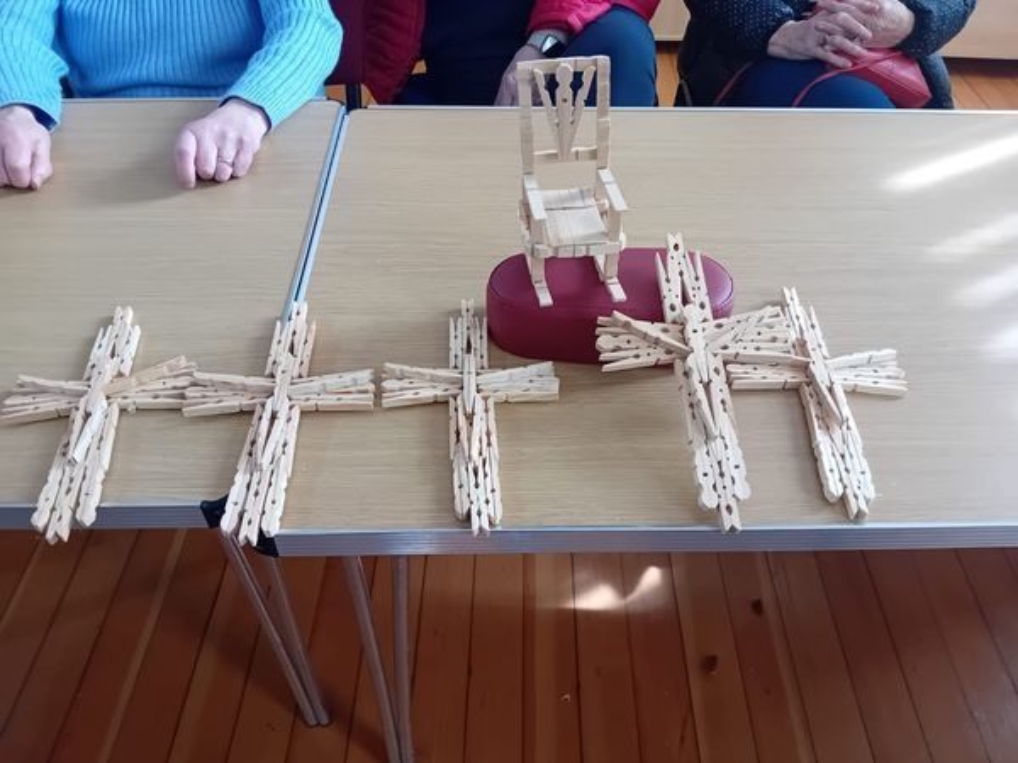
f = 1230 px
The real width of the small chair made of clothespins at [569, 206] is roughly 81 mm.
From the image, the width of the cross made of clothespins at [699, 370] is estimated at 171 mm.
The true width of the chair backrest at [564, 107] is 83 mm.
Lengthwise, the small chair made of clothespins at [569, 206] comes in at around 229 mm.
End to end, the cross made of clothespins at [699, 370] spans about 270 mm.
